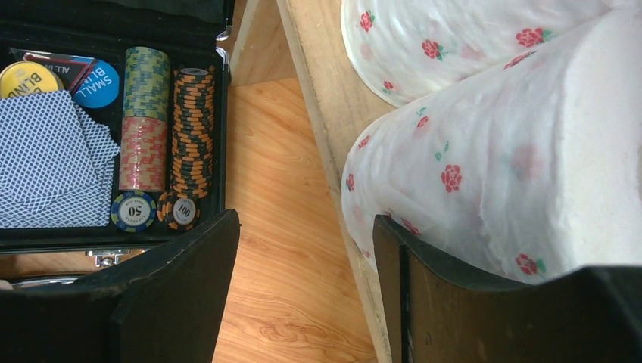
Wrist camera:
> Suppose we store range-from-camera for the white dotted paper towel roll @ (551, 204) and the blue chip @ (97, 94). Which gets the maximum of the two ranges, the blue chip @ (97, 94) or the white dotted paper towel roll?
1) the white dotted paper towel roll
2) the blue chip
2)
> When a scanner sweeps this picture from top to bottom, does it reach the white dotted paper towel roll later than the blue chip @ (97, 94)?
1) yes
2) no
1)
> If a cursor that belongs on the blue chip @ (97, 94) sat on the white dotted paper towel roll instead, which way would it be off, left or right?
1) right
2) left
1)
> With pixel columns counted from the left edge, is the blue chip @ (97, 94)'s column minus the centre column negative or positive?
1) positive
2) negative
2)
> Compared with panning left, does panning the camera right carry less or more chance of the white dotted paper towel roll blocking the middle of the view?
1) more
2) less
1)
